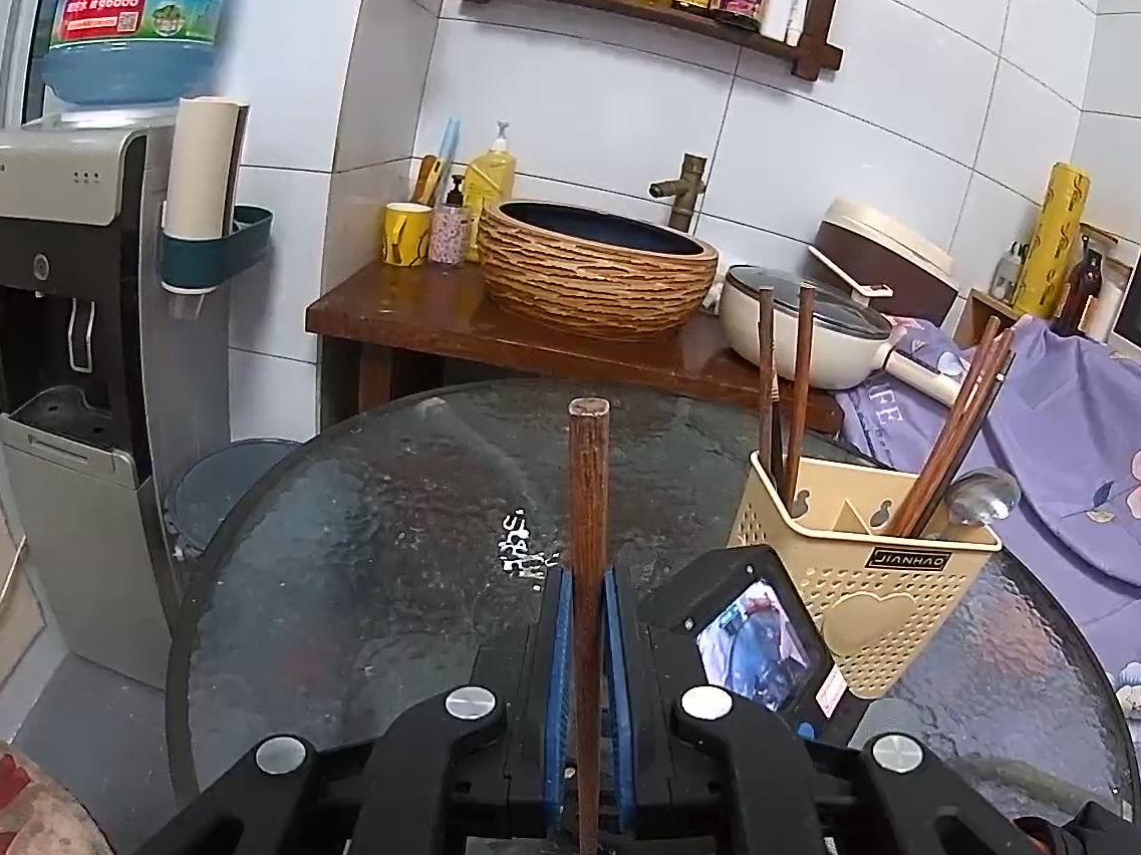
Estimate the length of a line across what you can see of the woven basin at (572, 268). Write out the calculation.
Real size ~ 33.7 cm
Edge pixels: (478, 246), (702, 299)
Size in pixels = sqrt((702 - 478)**2 + (299 - 246)**2) = 230 px
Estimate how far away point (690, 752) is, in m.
0.073
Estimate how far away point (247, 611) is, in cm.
32.5
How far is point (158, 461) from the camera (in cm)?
70.2
